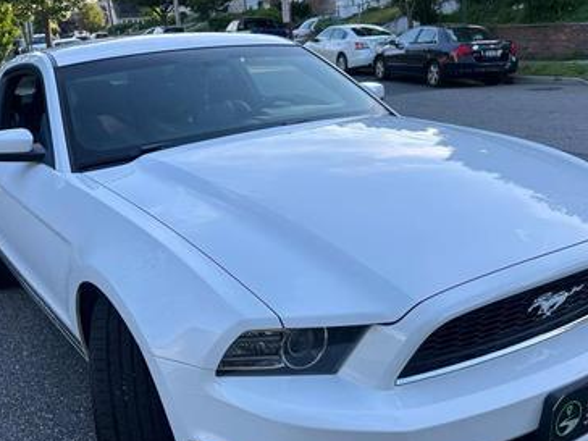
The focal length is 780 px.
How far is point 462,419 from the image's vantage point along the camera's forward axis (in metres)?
1.98

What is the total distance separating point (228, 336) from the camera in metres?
2.04

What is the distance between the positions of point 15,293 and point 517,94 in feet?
39.5

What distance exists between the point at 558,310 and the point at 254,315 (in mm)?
924

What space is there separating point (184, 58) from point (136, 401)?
209 centimetres

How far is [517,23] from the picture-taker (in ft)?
76.7

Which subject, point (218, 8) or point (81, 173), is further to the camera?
point (218, 8)

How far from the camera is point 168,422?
2.28 m

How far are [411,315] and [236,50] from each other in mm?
2496

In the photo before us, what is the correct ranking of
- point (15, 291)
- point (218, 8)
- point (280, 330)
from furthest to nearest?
1. point (218, 8)
2. point (15, 291)
3. point (280, 330)

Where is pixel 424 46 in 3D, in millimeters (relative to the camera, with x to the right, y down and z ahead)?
(3061, -4102, 18276)

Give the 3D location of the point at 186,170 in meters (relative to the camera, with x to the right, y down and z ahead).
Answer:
(-0.41, -0.19, 2.98)

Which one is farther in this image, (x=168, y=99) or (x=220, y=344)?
(x=168, y=99)

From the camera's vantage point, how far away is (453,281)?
2.08m

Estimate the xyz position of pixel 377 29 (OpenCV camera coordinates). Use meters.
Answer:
(2.40, -5.49, 22.41)

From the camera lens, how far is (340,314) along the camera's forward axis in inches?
79.2

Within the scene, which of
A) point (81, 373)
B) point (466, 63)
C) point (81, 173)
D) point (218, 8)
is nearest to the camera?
point (81, 173)

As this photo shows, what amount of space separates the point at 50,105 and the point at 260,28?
80.3 ft

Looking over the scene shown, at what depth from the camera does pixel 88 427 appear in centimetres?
333

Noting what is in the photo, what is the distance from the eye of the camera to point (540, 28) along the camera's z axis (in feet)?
70.1

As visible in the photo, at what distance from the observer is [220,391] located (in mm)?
2041

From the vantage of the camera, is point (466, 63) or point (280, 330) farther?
point (466, 63)

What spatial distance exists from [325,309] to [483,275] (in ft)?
1.49
